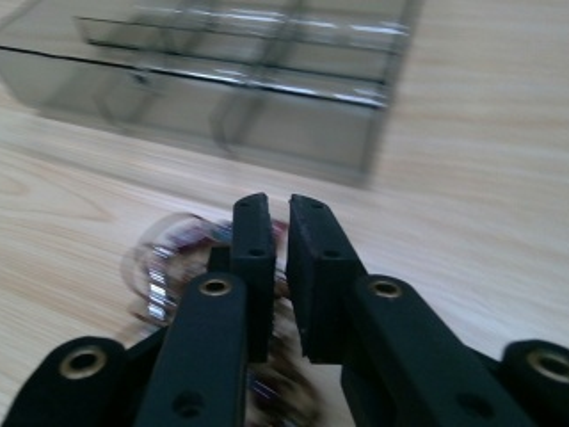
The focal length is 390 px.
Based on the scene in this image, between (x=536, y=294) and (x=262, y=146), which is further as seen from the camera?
(x=262, y=146)

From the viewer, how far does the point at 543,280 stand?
135mm

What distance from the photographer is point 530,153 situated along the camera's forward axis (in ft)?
0.554

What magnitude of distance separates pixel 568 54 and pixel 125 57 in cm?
23.8

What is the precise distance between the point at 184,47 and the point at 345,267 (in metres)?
0.201

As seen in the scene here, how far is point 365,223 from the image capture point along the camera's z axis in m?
0.151

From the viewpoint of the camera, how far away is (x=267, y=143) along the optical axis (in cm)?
17.8

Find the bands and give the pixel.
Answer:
(168, 262)

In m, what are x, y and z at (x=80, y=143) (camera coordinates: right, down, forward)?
(-0.102, -0.035, 0.184)

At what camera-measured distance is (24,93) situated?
0.602 ft

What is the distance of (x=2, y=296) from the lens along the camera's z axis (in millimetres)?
136

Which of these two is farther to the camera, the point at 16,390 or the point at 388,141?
the point at 388,141

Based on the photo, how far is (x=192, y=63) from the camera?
218mm

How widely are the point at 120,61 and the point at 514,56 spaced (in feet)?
0.710

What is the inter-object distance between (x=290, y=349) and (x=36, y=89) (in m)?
0.172

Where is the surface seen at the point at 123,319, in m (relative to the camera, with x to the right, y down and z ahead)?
(-0.056, 0.037, 0.130)

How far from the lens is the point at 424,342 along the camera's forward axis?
0.195ft

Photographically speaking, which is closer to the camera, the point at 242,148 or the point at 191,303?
the point at 191,303
